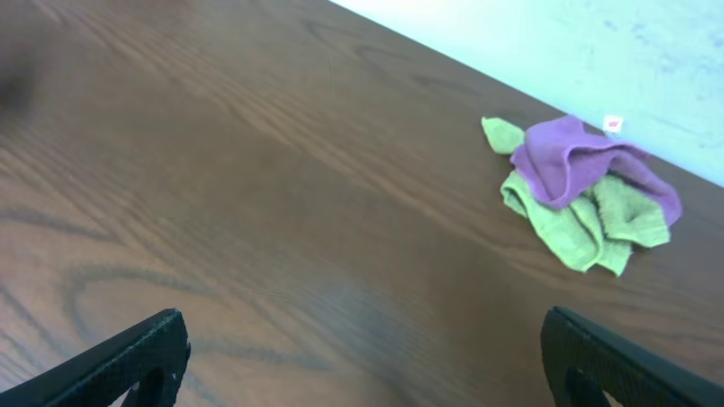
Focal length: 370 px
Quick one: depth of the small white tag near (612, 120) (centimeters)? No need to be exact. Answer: 41 cm
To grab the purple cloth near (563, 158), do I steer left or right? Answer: right
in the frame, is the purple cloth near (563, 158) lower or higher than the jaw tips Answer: higher
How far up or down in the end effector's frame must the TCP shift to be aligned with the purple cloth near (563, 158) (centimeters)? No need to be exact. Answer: 5 cm down
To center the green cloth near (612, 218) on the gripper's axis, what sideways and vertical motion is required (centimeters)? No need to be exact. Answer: 28 cm right, then 11 cm down
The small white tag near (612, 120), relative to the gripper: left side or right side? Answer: right
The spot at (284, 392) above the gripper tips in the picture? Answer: no
